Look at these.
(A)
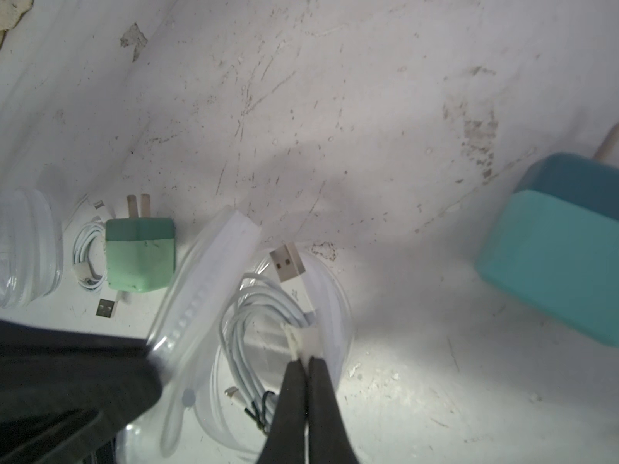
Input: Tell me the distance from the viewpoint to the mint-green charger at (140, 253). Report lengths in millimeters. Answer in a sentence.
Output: I'd say 163mm.
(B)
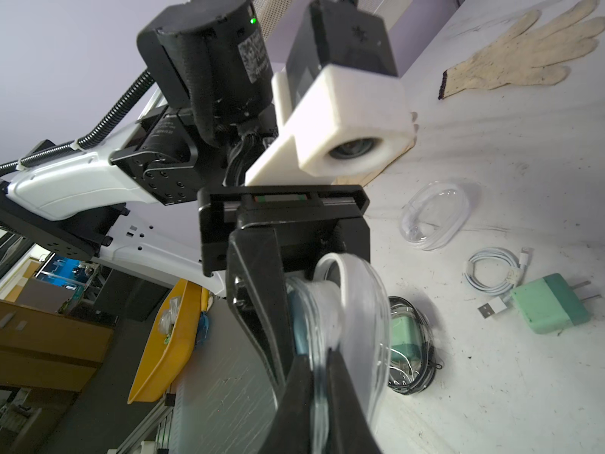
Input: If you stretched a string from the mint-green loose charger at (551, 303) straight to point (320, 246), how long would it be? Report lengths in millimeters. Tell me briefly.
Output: Best guess: 245mm.
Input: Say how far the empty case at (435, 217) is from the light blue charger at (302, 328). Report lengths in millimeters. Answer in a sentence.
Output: It comes to 344mm.
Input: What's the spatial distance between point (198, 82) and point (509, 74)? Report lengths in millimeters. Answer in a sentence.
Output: My estimate is 498mm.
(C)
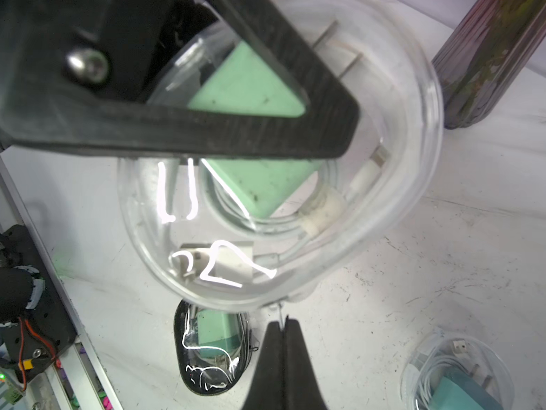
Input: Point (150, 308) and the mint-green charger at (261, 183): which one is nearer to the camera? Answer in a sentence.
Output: The closer one is the mint-green charger at (261, 183).
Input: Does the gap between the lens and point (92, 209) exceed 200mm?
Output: Yes.
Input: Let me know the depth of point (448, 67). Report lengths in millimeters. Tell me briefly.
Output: 284mm, roughly.
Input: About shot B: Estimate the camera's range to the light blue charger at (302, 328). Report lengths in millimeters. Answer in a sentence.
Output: I'd say 108mm.
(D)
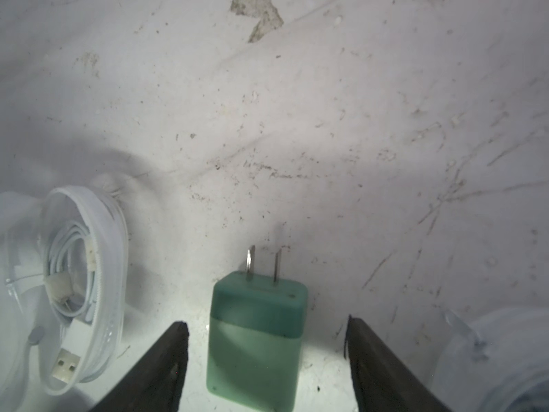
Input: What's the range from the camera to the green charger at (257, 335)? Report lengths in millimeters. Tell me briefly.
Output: Looks like 99mm.
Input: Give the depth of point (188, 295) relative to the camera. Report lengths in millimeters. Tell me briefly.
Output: 133mm, roughly.
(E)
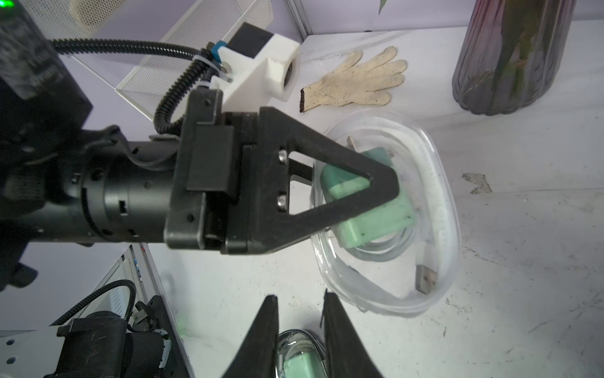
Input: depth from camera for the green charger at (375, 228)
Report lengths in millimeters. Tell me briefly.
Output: Close to 116mm.
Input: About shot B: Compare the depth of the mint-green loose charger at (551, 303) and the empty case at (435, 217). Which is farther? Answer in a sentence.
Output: That's the empty case.
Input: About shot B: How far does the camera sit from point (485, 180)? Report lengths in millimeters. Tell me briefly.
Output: Approximately 357mm.
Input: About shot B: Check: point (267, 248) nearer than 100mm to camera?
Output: No.
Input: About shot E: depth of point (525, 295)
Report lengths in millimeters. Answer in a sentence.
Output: Point (525, 295) sits about 203mm away.
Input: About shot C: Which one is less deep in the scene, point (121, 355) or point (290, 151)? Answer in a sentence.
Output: Pretty sure it's point (290, 151).
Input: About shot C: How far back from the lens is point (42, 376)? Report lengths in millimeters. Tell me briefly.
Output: Somewhere near 305mm.
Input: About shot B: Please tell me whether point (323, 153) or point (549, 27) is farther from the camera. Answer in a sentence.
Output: The farther one is point (549, 27).
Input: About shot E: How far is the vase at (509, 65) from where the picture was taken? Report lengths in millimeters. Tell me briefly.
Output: Depth: 245mm.
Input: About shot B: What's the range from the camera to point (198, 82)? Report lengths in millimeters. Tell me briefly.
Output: Estimated at 150mm.
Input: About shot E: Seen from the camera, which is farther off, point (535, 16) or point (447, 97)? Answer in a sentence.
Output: My answer is point (447, 97).
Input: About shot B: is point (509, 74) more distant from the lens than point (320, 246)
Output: Yes.
